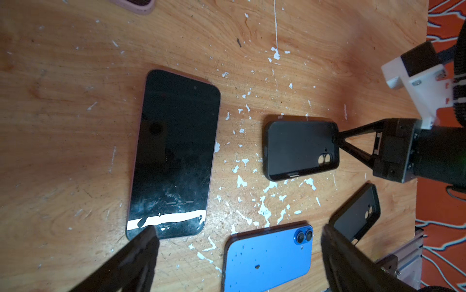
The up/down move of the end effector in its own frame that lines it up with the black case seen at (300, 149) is 0.030 meters down.
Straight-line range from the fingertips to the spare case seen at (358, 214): 0.337 meters.
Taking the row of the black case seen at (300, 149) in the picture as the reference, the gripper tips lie below it.
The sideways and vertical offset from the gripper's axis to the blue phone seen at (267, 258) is 0.041 meters right and 0.136 meters down.
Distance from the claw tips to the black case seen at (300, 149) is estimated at 0.177 meters.
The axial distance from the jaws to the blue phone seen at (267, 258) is 0.065 meters.
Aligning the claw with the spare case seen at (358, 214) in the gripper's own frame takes 0.239 meters right and 0.176 meters down.
